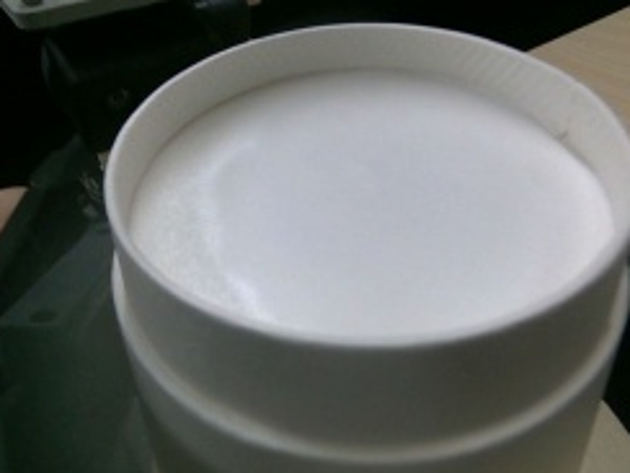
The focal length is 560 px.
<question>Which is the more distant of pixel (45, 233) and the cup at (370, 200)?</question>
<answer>Depth comparison of pixel (45, 233) and the cup at (370, 200): the farther is pixel (45, 233).</answer>
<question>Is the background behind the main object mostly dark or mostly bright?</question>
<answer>The background is mostly dark, with a bit of light wood-like surface at the right.</answer>
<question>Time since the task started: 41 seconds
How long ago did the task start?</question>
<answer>The task started 41 seconds ago.</answer>
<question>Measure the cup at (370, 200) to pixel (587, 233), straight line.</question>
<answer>The cup at (370, 200) and pixel (587, 233) are 2.6cm apart.</answer>
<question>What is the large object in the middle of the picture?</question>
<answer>It is a round white container that looks like a paper cup or tub.</answer>
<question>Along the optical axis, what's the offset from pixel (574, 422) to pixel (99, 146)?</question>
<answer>Behind pixel (574, 422), at a greater camera distance, sits pixel (99, 146), by 8.9cm.</answer>
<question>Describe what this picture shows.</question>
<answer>It is a close-up of a round white container, like a paper cup or tub, with a flat, recessed white top, in front of a dark, cluttered background.</answer>
